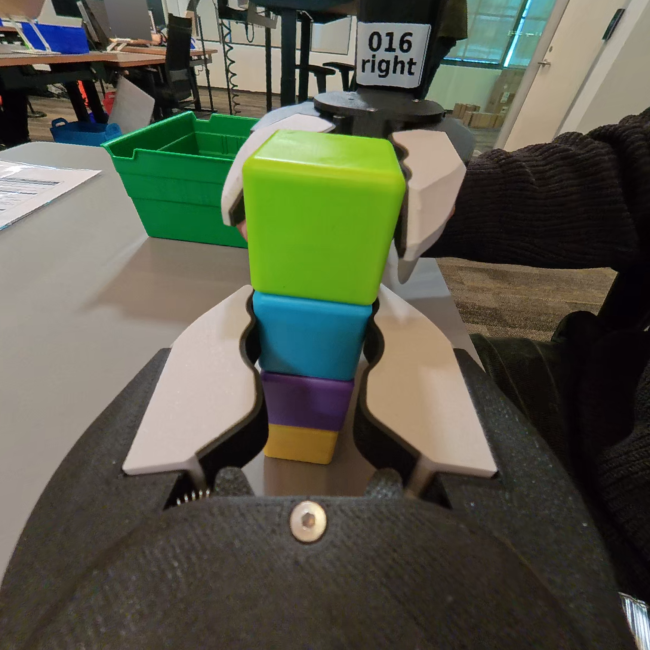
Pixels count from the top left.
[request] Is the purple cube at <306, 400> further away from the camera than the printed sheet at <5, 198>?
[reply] Nope
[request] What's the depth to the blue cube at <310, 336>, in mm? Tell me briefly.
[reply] The distance between the lens and the blue cube at <310, 336> is 110 mm.
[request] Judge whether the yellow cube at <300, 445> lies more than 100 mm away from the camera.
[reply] Yep
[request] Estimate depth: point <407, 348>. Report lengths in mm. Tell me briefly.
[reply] Along the camera's viewing axis, point <407, 348> is 94 mm out.
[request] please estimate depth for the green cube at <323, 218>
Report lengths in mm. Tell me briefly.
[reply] Relative to the camera, the green cube at <323, 218> sits at a depth of 82 mm.
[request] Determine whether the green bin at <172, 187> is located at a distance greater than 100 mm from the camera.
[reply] Yep
